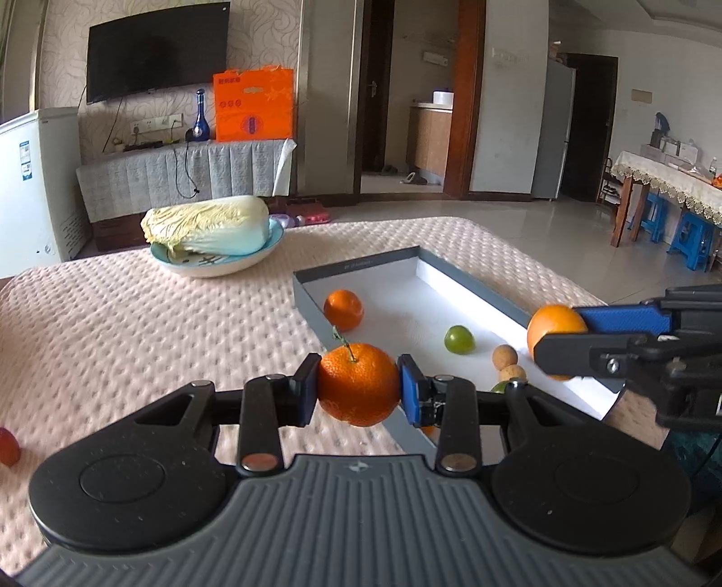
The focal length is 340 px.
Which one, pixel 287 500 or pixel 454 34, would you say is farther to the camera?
pixel 454 34

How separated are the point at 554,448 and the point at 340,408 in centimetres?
8.9

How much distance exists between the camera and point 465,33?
6.863 ft

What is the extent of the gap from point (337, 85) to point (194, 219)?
191.3cm

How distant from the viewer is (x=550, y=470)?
5.1cm

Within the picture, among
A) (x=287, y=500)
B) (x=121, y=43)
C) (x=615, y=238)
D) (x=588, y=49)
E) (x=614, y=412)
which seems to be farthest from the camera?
(x=588, y=49)

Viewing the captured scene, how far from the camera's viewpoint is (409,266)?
43.4cm

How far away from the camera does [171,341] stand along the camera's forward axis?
304 mm

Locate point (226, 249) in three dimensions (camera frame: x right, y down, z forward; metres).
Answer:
(-0.187, -0.046, 0.444)

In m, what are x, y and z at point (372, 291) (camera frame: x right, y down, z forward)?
(0.014, 0.010, 0.401)

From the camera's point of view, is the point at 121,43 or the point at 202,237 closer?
the point at 202,237

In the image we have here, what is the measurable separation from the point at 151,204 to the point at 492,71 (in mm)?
2651

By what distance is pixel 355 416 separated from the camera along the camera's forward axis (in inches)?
5.05

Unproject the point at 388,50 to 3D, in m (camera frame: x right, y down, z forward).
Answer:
(0.292, -2.461, 2.953)

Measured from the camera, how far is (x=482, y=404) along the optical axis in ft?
0.298

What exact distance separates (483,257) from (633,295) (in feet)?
5.730

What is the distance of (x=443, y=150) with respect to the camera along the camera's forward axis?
2.983m

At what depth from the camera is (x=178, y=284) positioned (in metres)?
0.402

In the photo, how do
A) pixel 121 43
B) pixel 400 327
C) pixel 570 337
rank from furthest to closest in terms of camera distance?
pixel 121 43
pixel 400 327
pixel 570 337

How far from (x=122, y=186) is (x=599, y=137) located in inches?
189.27

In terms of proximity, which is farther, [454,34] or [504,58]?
[454,34]

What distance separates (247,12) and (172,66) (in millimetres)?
572

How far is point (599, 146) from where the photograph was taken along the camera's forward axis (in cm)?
320.3
